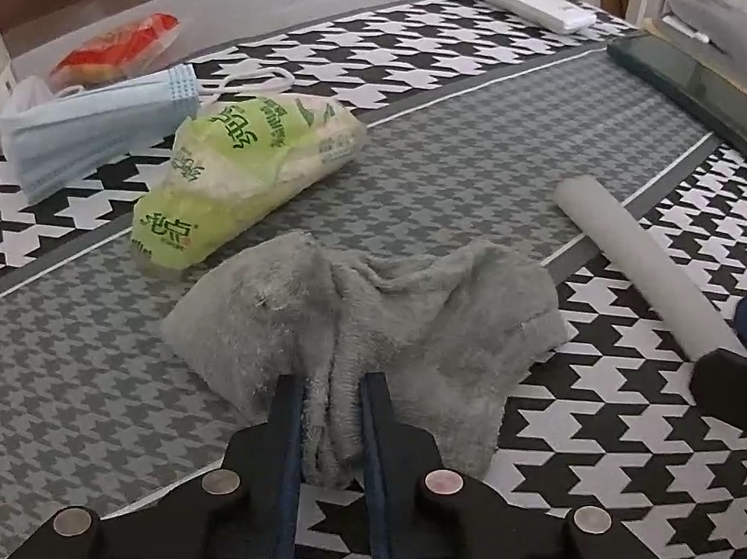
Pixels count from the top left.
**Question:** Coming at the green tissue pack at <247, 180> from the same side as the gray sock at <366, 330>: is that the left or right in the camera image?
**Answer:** right

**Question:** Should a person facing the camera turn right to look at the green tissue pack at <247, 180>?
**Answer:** yes

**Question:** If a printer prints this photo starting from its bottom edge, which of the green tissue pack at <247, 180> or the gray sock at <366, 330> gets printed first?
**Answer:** the gray sock

